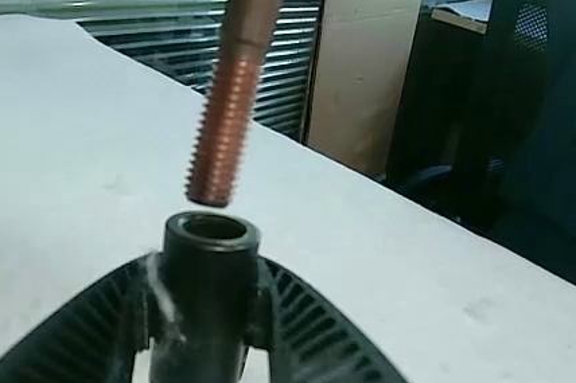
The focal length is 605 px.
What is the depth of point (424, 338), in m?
0.36
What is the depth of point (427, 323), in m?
0.37
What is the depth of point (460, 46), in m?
1.67
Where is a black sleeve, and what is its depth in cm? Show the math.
Pixel: (206, 308)
Edge pixels: (150, 304), (253, 316)
Apparent size = √((253 − 150)² + (316 − 304)²) = 104 px
Actual size ≈ 2.2 cm
Distance = focal length × actual size / apparent size = 605 × 2.2 / 104 = 12.8 cm
